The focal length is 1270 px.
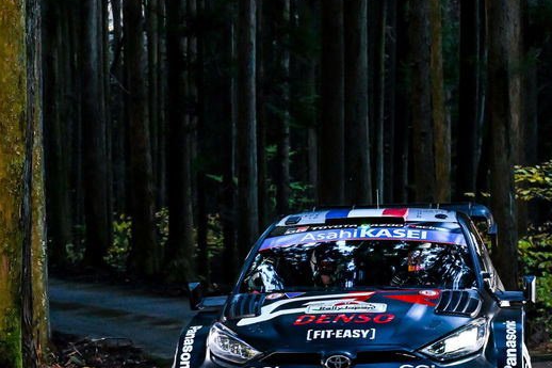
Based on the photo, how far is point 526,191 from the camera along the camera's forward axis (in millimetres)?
24041

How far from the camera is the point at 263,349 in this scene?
837 centimetres

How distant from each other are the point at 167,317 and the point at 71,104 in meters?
23.0

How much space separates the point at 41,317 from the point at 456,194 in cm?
1623

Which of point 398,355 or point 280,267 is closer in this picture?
point 398,355

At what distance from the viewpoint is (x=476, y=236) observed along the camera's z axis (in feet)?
34.1

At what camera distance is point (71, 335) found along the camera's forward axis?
17.3 m

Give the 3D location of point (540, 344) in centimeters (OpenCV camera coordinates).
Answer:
(383, 232, 1824)

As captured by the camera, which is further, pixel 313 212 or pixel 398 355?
pixel 313 212

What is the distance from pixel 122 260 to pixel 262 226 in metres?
4.91

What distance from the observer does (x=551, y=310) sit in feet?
83.2

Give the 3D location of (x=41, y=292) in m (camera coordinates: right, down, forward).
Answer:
(-2.19, 1.02, 12.00)

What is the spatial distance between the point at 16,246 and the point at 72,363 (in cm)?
297

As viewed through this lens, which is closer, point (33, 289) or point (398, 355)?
point (398, 355)

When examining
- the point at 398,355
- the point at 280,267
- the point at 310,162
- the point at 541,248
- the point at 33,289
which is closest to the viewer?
the point at 398,355

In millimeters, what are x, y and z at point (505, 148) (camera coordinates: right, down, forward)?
(3601, -551, 19762)

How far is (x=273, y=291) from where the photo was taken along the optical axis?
9.48 meters

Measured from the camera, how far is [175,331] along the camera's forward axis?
61.0 ft

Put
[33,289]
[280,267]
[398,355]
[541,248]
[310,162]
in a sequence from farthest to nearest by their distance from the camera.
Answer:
[310,162], [541,248], [33,289], [280,267], [398,355]

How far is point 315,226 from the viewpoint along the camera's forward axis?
33.6ft

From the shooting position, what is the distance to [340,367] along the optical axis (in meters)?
8.17

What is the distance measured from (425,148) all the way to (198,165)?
9.73 m

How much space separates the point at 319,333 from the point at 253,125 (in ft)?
54.3
